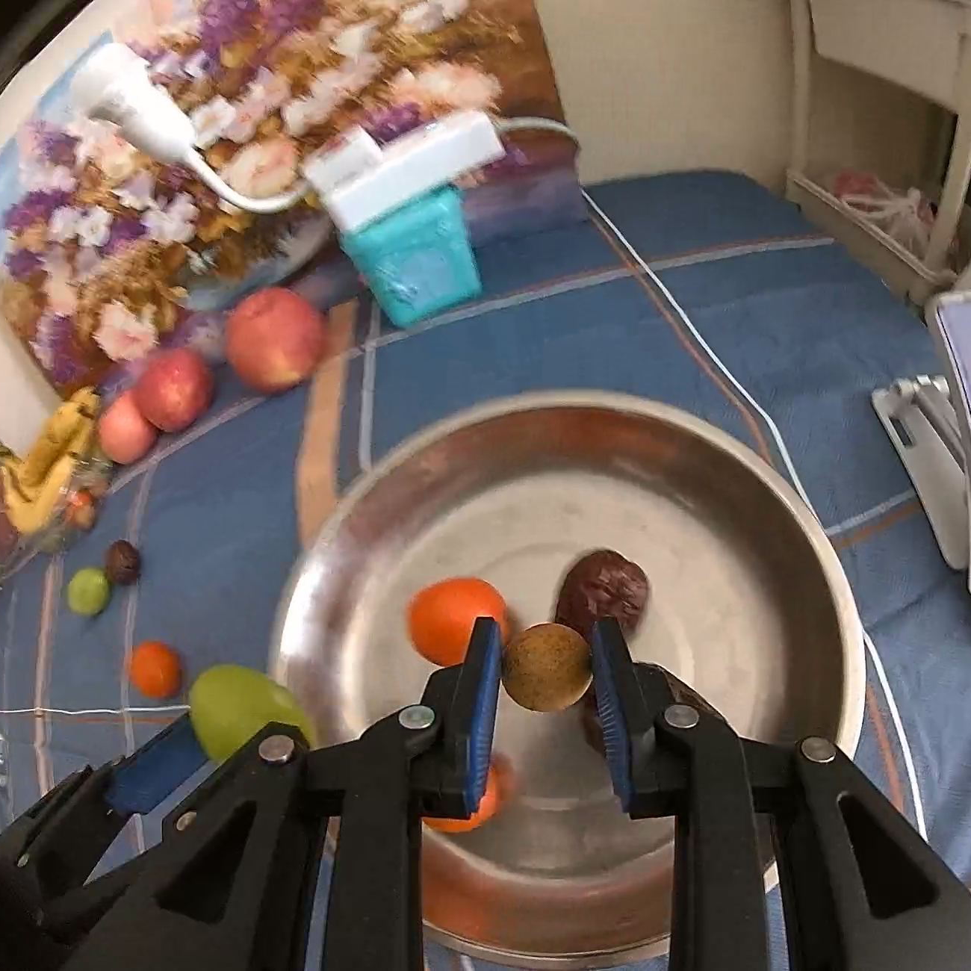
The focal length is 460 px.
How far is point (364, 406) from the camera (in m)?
0.257
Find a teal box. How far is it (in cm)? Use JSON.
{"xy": [416, 261], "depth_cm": 25.5}
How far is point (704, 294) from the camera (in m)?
0.260
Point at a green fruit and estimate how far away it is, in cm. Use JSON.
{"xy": [234, 703], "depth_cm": 11.4}
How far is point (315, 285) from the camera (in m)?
0.318
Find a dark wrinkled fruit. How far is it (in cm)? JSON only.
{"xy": [603, 585], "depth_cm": 15.9}
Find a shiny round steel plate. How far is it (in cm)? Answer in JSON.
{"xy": [512, 487], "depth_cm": 21.3}
